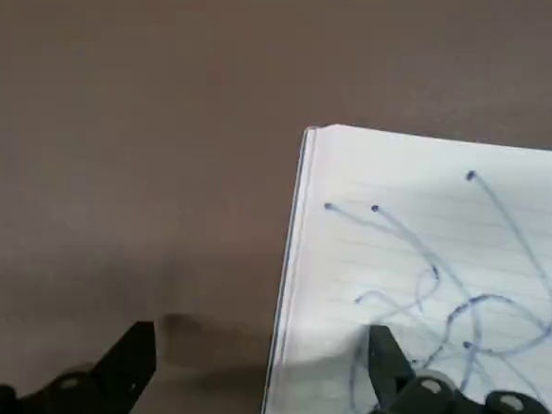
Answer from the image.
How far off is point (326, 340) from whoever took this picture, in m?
0.147 m
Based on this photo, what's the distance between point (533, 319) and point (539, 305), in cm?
0.6 cm
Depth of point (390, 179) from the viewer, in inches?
5.7 in
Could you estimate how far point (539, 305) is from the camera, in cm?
13.7 cm
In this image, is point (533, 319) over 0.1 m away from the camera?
yes
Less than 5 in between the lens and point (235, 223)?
no
